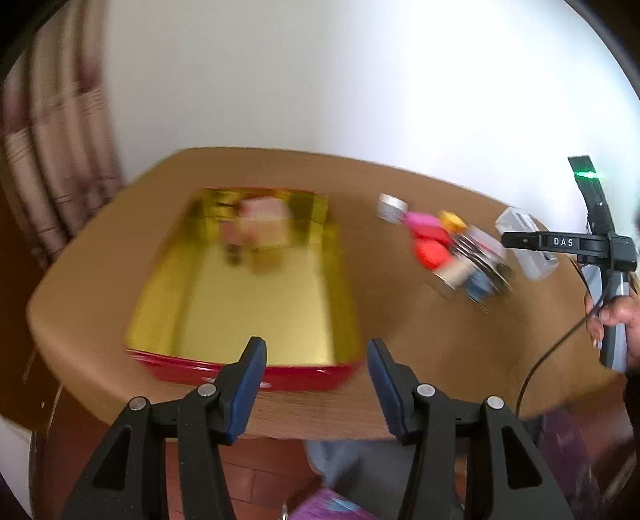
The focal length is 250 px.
Operator: Pick the nearer of point 254,76 and point 377,231.
Robot: point 377,231
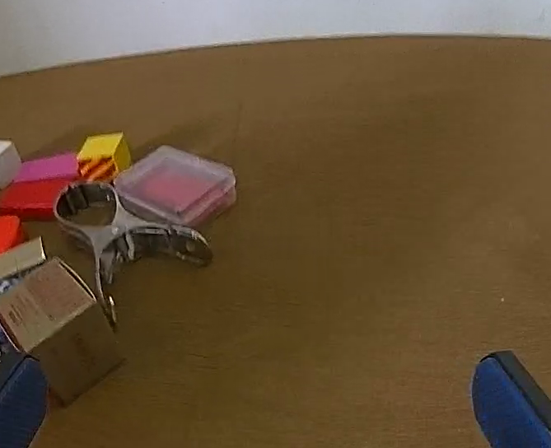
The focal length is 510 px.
Operator: Pick the nearer of point 184,400 and point 375,294.
Robot: point 184,400
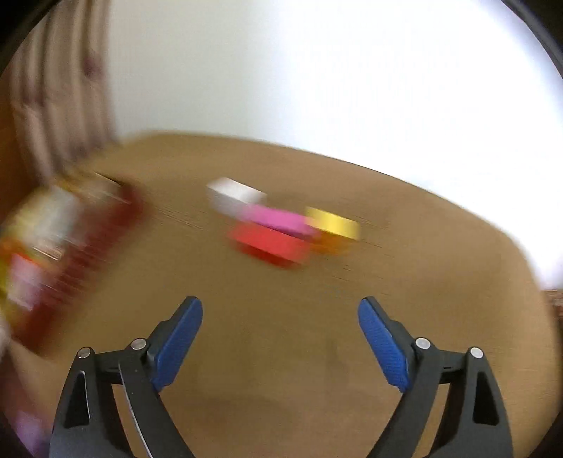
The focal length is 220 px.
Operator: Pick the nearer of point 176,84 and point 202,170.
Robot: point 202,170
